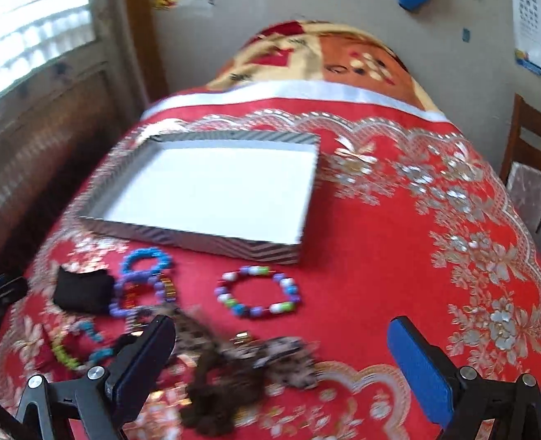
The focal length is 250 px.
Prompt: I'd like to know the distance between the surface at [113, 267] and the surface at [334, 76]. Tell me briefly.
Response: It comes to 54.1 cm.

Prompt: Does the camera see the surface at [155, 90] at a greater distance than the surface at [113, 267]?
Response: Yes

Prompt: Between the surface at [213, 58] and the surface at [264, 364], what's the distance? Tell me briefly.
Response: Around 88.1 cm.

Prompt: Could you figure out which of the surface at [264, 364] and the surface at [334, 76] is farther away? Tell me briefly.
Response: The surface at [334, 76].

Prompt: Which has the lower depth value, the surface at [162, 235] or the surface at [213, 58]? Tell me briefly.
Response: The surface at [162, 235].

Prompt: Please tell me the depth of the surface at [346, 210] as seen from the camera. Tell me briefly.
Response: Looks like 30.8 cm.

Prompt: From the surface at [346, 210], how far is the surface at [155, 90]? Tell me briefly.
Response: Approximately 81.2 cm.

